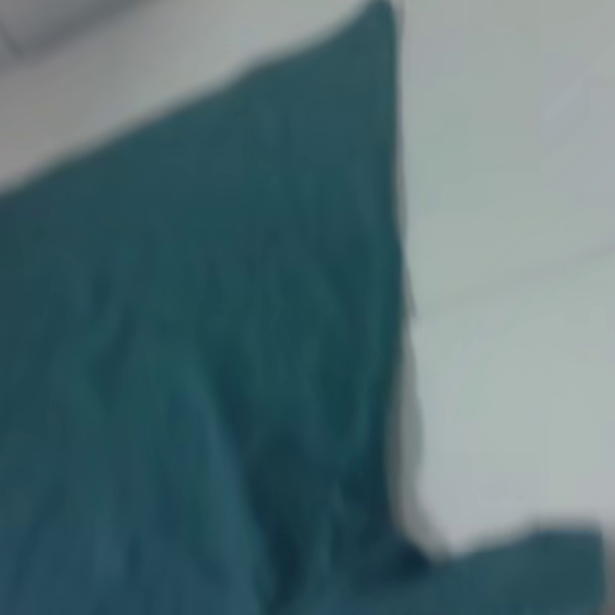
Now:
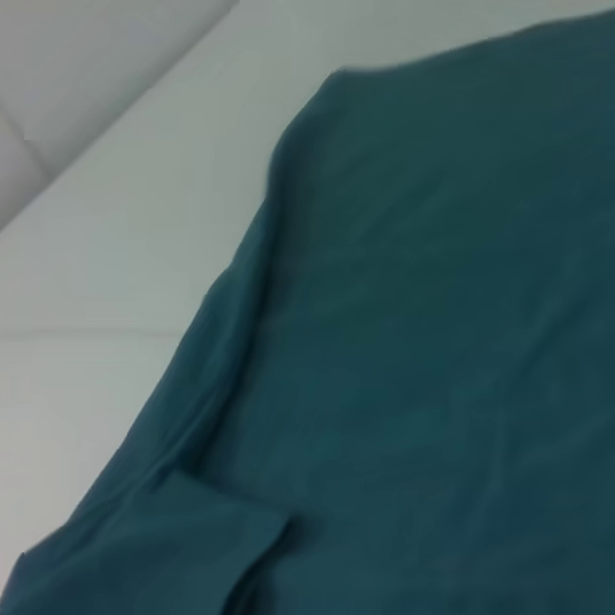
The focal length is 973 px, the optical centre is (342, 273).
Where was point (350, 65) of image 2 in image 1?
out of view
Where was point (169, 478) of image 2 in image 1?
out of view
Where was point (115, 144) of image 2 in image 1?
out of view
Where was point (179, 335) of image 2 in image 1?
out of view
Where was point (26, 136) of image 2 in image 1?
out of view
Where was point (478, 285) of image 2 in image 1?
out of view
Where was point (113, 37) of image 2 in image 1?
out of view
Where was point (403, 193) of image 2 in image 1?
out of view
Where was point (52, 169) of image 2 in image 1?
out of view
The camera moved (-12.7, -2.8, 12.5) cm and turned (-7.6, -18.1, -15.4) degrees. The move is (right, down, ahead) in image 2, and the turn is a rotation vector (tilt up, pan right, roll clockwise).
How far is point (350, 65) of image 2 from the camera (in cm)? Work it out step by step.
Match in image 1: out of view, so can't triangulate
Depth by eye ≈ 80.8 cm
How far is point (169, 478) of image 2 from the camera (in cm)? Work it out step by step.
Match in image 1: out of view, so can't triangulate
Depth by eye ≈ 45.3 cm
